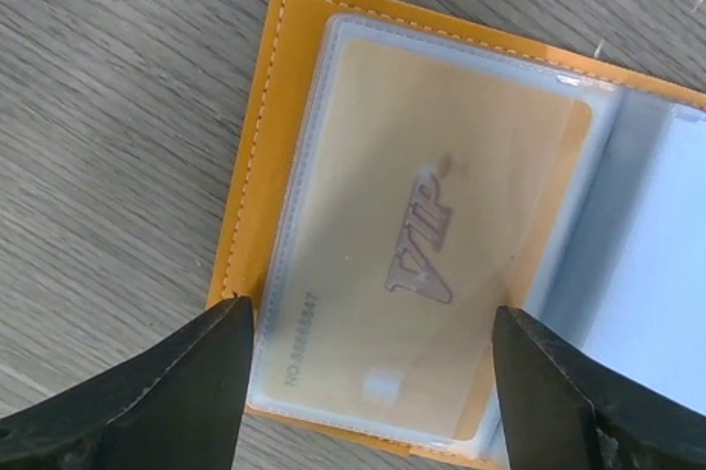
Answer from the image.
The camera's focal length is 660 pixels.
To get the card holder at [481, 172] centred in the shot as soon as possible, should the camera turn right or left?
right

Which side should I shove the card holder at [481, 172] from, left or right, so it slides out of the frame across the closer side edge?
left

